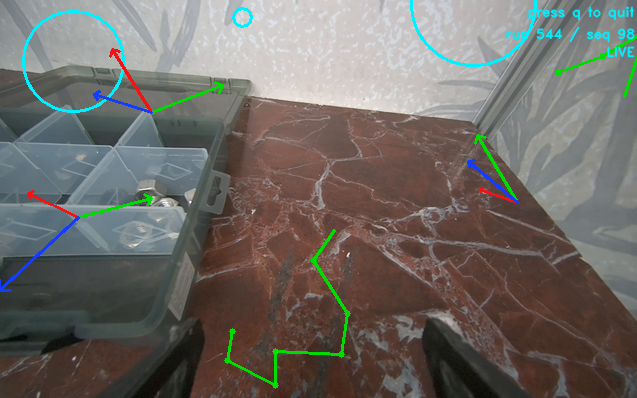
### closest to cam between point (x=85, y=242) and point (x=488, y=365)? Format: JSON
{"value": "point (x=488, y=365)"}

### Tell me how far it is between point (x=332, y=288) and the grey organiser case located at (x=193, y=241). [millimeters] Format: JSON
{"value_mm": 113}

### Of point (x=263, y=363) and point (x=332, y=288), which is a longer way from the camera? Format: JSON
{"value": "point (x=332, y=288)"}

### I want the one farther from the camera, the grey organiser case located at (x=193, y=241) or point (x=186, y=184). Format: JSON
{"value": "point (x=186, y=184)"}

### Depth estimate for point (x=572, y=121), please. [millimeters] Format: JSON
{"value_mm": 298}

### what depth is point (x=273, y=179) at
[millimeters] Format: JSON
{"value_mm": 262}

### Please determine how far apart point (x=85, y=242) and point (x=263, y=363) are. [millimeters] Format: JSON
{"value_mm": 155}

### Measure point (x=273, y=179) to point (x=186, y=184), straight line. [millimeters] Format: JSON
{"value_mm": 89}

